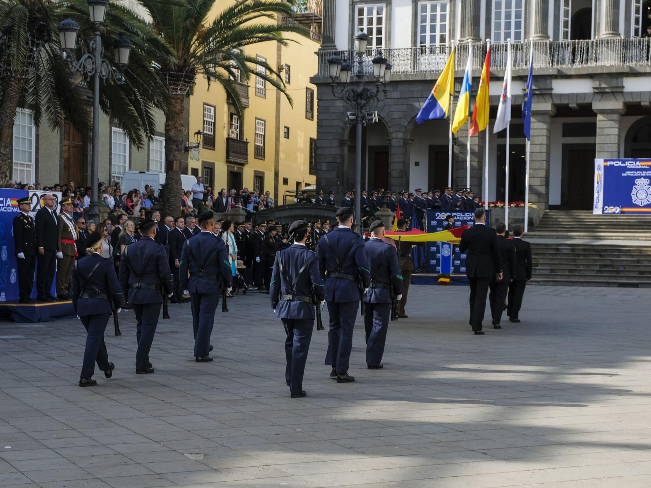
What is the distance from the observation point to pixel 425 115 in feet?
99.5

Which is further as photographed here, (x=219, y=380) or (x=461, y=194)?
(x=461, y=194)

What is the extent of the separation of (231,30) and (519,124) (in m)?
18.0

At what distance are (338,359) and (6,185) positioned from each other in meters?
13.1

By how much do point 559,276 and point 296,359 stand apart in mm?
19511

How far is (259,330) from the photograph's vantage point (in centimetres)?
1507

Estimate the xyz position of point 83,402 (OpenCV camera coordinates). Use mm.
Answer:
(-2266, 1488, 8992)

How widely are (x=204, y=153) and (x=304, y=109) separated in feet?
42.5

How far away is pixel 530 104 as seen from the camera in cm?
3005

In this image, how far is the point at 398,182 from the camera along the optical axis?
1535 inches

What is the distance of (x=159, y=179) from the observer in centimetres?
3373

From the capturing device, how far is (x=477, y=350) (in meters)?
13.1

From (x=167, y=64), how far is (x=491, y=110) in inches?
694

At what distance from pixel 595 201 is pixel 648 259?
19.6ft

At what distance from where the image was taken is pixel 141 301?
1072cm

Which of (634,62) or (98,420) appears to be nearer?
(98,420)

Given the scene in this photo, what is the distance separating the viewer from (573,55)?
36.3 metres

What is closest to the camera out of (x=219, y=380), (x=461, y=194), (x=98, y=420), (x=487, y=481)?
(x=487, y=481)

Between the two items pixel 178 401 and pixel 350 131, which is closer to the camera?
pixel 178 401

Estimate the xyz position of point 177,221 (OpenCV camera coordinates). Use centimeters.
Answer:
(-303, -47, 1971)

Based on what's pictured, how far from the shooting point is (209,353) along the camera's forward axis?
12.3m

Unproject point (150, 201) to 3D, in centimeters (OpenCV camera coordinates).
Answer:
(-524, -129, 2874)

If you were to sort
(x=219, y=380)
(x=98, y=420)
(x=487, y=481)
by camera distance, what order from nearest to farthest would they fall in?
(x=487, y=481) → (x=98, y=420) → (x=219, y=380)
